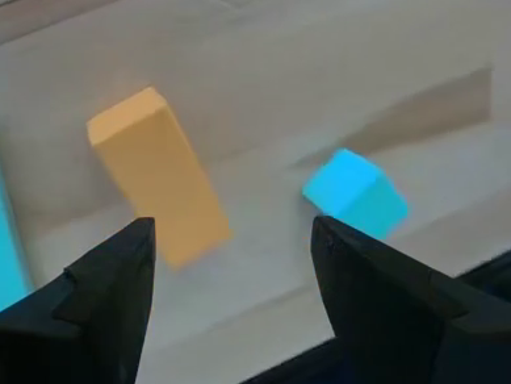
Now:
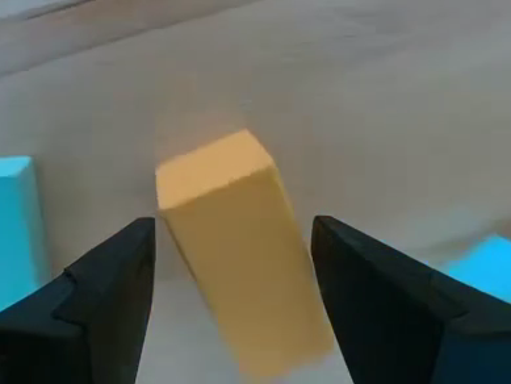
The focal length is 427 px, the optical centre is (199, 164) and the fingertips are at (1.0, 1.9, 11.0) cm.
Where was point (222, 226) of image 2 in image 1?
[138, 150]
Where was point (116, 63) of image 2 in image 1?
[46, 44]
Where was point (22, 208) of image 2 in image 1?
out of view
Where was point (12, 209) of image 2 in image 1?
out of view
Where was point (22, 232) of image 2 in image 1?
out of view
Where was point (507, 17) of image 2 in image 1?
out of view
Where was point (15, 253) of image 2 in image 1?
out of view
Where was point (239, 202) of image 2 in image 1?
[147, 133]
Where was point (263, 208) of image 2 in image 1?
[167, 139]
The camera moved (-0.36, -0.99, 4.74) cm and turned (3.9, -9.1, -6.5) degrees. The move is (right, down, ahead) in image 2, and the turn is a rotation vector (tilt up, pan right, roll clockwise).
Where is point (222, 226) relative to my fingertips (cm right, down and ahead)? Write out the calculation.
Same point in image 1: (138, 150)
Lens distortion: small
Without the rotation = (138, 150) rotated by (-3.9, 9.1, 6.5) degrees = (206, 176)
Disparity in y = 176 − 226 = -50 px
Pixels from centre = 176 − 164 = 12 px
Depth = (focal length × move down − pixels from centre × move ahead) ÷ disparity = (427 × (-0.99) − 12 × 4.74) ÷ (-50) = (-422.73 − 56.88) ÷ (-50) = -479.61 ÷ (-50) = 9.6 cm
Right of the camera = (x − centre x) × depth ÷ focal length = (222 − 199) × 9.6 ÷ 427 = 0.5 cm
Down from the camera = (y − centre y) × depth ÷ focal length = (226 − 164) × 9.6 ÷ 427 = 1.4 cm
Offset = (right, down, depth) − fingertips = (0.5, 1.4, 9.6) − (1.0, 1.9, 11.0) = (-0.5, -0.5, -1.4) cm
Between the fingers? yes
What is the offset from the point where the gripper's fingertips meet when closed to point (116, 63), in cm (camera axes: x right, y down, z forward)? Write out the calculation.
Same point in image 1: (46, 44)
Lens distortion: small, but there's too little parallax to triangulate reliably
Estimated depth ≈ 11.5 cm
Right of the camera = (x − centre x) × depth ÷ focal length = (116 − 199) × 11.5 ÷ 427 = -2.2 cm
Down from the camera = (y − centre y) × depth ÷ focal length = (63 − 164) × 11.5 ÷ 427 = -2.7 cm
Offset = (right, down, depth) − fingertips = (-2.2, -2.7, 11.5) − (1.0, 1.9, 11.0) = (-3.2, -4.6, 0.5) cm
Between the fingers? no
